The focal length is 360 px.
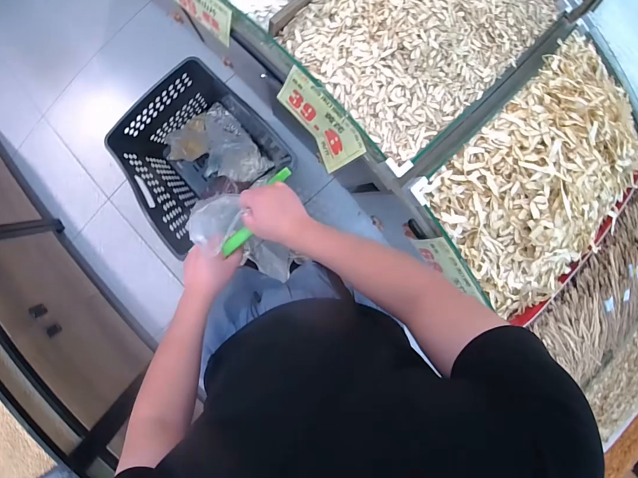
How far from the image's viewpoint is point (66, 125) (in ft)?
4.462

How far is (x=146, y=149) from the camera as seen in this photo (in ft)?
3.667

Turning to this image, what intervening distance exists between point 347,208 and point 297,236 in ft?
3.108

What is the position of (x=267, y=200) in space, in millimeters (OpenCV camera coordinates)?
(-85, -64, 596)

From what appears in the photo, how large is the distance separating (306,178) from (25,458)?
54.13 inches

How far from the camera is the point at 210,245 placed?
57.8 centimetres

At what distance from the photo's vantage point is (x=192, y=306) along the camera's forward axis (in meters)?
0.512

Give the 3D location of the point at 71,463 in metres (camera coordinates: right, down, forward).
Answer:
(-0.563, 0.551, 0.592)

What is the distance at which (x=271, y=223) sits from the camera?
57.6 cm

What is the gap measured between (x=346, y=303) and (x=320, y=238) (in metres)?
0.106

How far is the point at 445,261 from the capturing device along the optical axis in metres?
0.729

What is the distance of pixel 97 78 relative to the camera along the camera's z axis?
4.498 feet

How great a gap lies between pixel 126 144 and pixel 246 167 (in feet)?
1.449

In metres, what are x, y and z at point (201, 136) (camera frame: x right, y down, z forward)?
(-0.418, -0.380, 1.243)

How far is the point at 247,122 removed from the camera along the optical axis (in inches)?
50.89

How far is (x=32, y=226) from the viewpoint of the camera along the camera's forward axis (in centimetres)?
111.0
